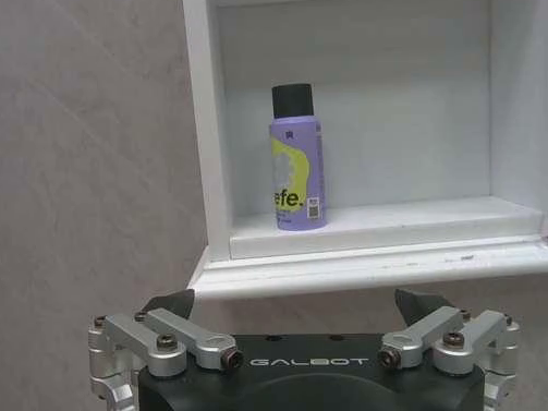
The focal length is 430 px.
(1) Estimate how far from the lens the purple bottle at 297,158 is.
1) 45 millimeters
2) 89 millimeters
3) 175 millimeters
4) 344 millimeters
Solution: 4)
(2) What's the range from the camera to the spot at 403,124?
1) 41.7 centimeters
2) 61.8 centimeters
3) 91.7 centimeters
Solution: 1)
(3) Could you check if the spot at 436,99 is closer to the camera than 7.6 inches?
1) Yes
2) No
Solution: 2)
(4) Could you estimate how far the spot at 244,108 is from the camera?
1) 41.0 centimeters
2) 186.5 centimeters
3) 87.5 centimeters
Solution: 1)
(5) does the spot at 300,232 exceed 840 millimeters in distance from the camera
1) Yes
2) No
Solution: 2)
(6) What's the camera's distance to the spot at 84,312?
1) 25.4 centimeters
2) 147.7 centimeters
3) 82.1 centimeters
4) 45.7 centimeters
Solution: 4)
